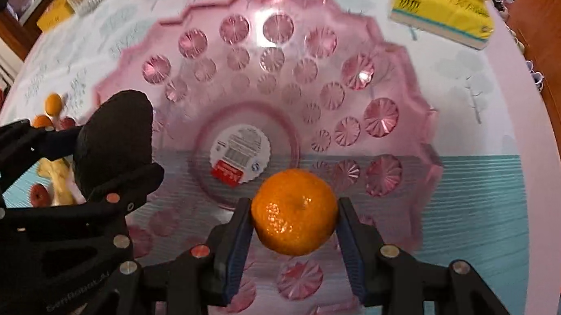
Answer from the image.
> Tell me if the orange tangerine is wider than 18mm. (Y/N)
Y
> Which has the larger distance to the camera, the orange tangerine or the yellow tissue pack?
the yellow tissue pack
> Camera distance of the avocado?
119mm
